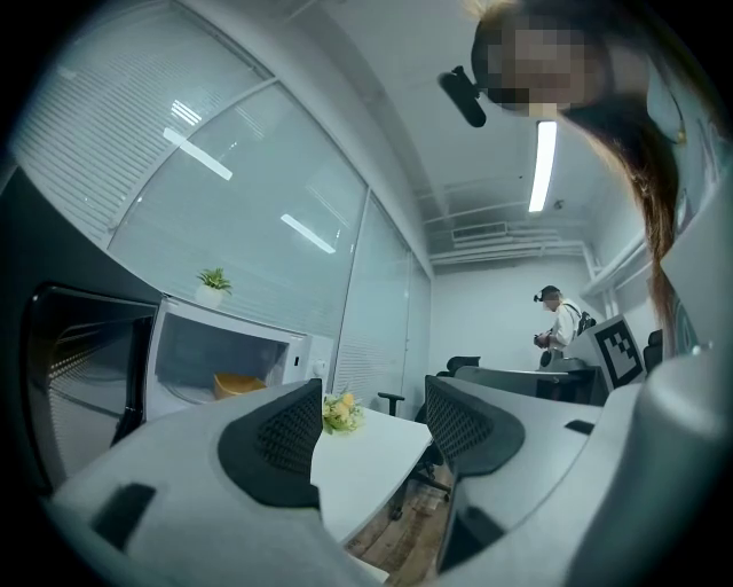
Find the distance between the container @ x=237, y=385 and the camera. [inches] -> 13.6 in
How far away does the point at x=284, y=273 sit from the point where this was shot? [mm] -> 712 mm
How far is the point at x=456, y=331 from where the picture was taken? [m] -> 2.644 m
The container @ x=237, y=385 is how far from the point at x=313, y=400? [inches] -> 17.5 in
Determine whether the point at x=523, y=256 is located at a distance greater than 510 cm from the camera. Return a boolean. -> false
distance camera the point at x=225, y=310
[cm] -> 49.4 cm
